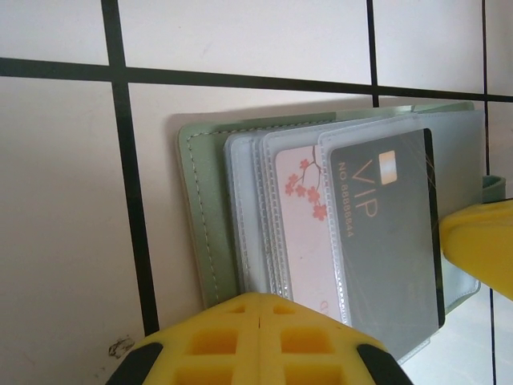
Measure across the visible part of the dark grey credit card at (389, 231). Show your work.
True span ≈ 8.4 cm
Edges: (379, 138), (404, 354)
Apparent span = sqrt((404 - 379)^2 + (354 - 138)^2) = 217 px
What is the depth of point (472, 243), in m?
0.120
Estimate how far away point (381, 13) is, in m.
0.132
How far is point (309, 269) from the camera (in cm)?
9.6
